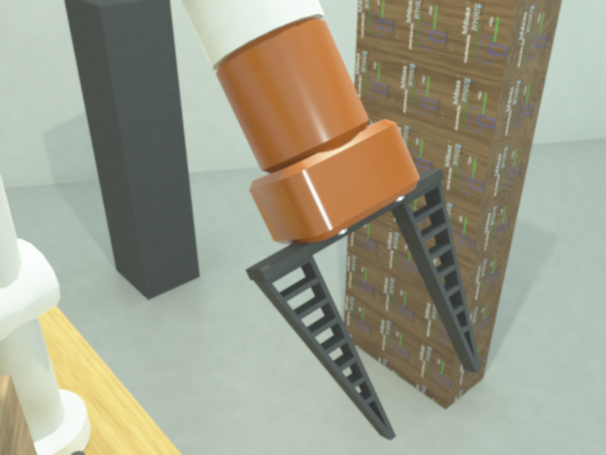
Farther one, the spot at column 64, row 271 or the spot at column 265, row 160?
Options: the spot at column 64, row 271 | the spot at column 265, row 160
the spot at column 64, row 271
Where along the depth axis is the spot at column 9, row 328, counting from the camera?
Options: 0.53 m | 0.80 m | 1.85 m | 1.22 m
0.53 m
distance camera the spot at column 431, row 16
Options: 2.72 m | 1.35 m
1.35 m
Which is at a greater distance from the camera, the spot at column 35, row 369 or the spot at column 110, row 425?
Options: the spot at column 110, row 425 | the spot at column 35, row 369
the spot at column 110, row 425
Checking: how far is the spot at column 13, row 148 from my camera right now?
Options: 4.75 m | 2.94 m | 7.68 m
2.94 m
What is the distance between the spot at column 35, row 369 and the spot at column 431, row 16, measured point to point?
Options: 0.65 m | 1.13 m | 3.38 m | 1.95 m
1.13 m
